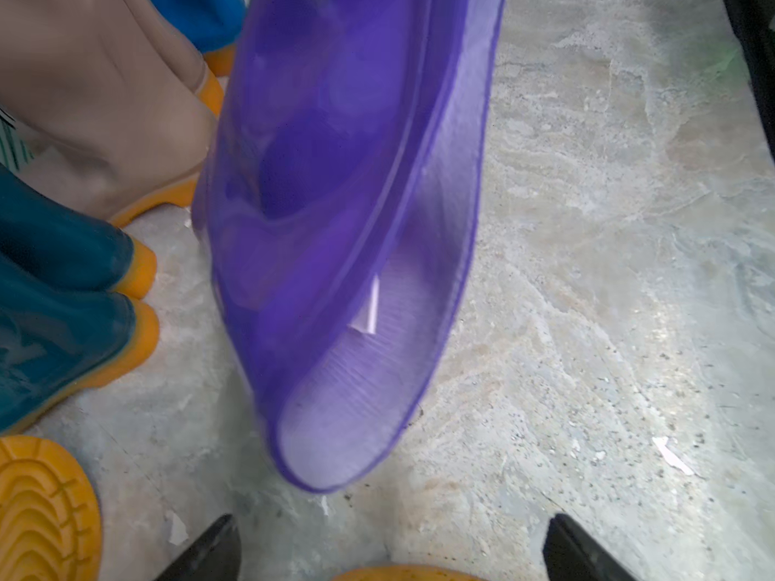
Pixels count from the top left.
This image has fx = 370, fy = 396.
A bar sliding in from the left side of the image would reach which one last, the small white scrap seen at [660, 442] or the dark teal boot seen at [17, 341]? the small white scrap
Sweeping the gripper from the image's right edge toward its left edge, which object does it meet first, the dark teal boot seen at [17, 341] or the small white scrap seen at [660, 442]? the small white scrap
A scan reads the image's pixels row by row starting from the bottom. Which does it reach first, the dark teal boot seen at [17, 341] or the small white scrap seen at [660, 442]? the small white scrap
